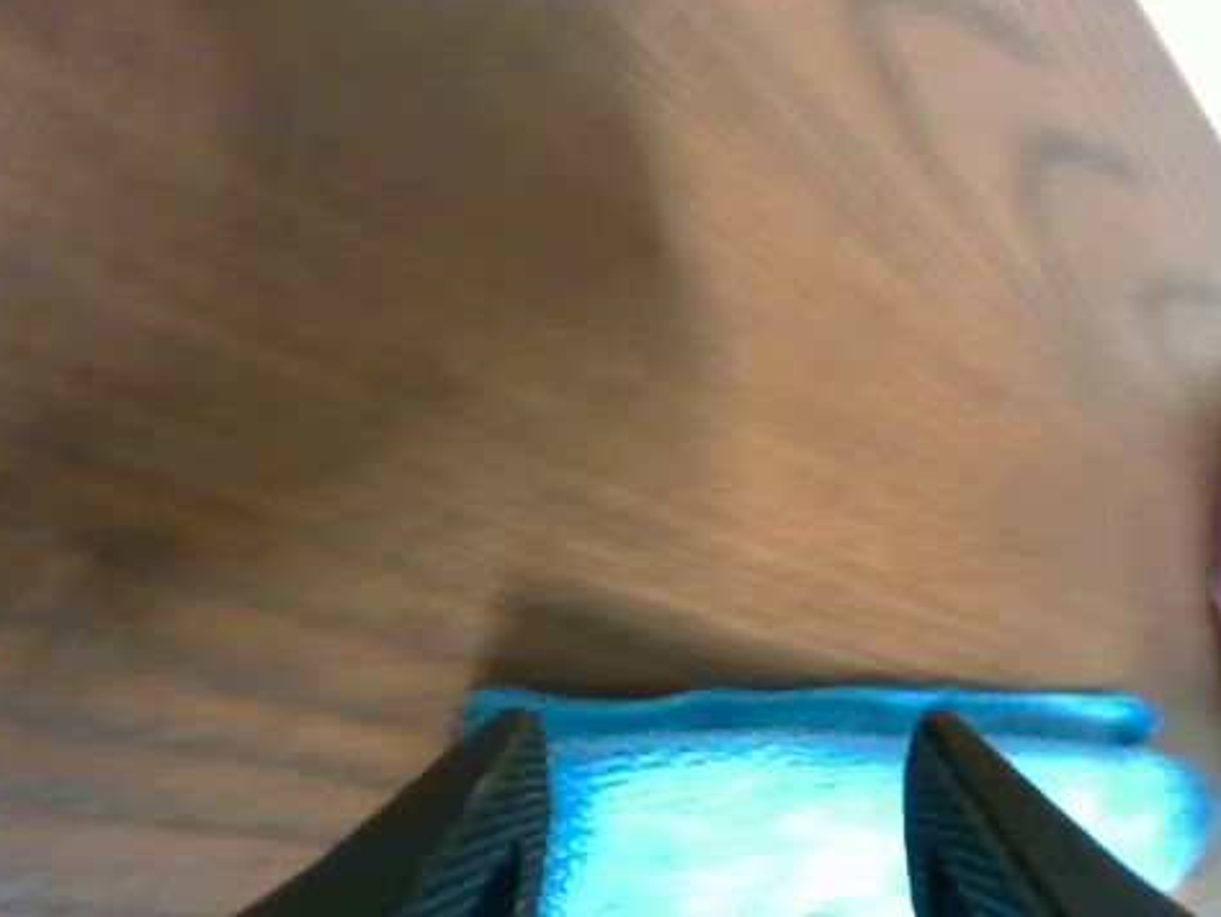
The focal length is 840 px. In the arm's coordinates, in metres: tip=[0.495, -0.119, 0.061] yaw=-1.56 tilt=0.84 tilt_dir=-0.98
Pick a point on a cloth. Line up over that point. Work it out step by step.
Cloth: pixel (725, 789)
Spot straight below the gripper: (441, 635)
Error right in the picture ≈ 0.051 m
Error up in the picture ≈ -0.037 m
Picture right, in the arm's axes = (cos(yaw), sin(yaw)) = (cos(-1.56), sin(-1.56)) = (0.011, -1.000)
Picture up, in the arm's axes = (-sin(yaw), cos(yaw)) = (1.000, 0.011)
Move = error right · picture right + error up · picture up = 0.051 · (0.011, -1.000) + (-0.037) · (1.000, 0.011) = (-0.036, -0.051) m
New position = tip + move = (0.495, -0.119) + (-0.036, -0.051) = (0.459, -0.170) m
Length of the move = √((-0.036)² + (-0.051)²) = 0.062 m
Already lined up (within 0.02 m)? 0.062 ≥ 0.02, so no
